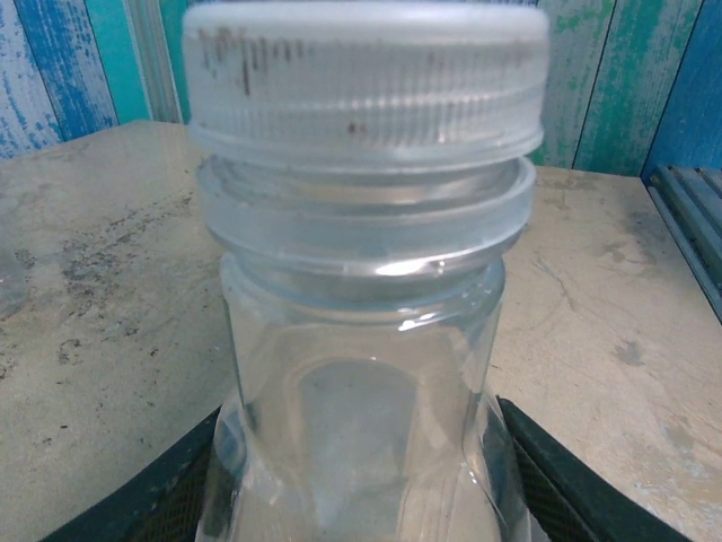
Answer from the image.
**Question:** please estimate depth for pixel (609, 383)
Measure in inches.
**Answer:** about 8.9 inches

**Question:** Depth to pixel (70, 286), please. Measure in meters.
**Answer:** about 0.293 meters

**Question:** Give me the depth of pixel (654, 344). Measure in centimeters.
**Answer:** about 25.2 centimeters

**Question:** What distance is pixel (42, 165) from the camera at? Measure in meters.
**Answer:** about 0.497 meters

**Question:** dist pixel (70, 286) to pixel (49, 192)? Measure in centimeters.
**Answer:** about 19.8 centimeters

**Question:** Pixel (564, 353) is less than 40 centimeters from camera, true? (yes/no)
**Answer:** yes

